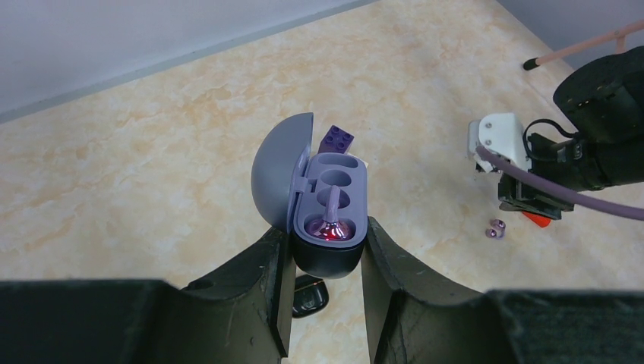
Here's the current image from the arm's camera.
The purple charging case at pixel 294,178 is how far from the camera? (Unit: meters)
The purple charging case at pixel 294,178 sits about 0.117 m away.
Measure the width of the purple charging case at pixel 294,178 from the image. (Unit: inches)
Roughly 2.3 in.
